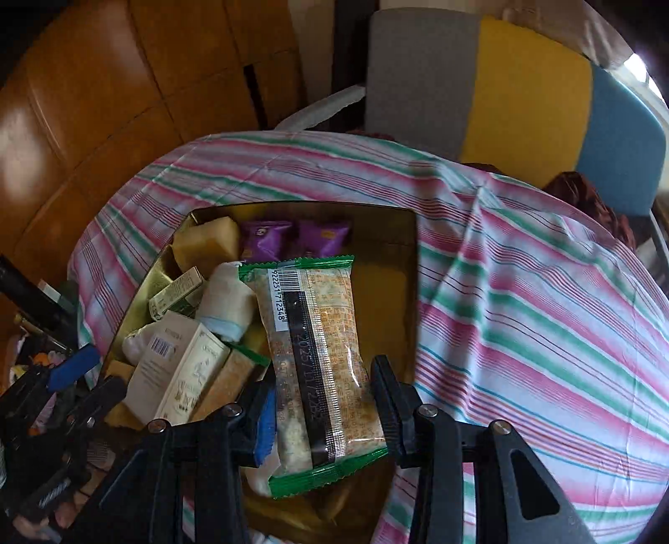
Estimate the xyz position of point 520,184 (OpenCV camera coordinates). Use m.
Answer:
(0.344, -0.193, 0.336)

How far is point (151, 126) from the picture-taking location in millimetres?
569

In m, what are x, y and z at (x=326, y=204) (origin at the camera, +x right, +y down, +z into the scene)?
(-0.002, -0.088, 0.247)

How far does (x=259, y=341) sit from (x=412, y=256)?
164 millimetres

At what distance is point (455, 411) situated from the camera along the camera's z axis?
168mm

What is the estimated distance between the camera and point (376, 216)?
241mm

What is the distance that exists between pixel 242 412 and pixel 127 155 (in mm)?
920

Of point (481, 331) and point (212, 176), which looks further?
point (212, 176)

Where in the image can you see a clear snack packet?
(318,335)

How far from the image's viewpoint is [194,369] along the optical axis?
179mm

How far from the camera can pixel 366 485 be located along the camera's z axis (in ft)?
0.51

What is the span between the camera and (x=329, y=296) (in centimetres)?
11.6

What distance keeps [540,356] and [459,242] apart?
0.486ft

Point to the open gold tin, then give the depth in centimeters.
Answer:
(402, 268), 25.0 centimeters

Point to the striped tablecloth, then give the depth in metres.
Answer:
[523, 293], 0.216 metres

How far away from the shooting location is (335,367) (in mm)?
101

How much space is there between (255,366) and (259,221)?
16.2 centimetres

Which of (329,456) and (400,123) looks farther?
(400,123)

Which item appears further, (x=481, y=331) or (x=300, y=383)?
(x=481, y=331)

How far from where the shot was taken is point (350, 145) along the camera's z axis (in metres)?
0.38
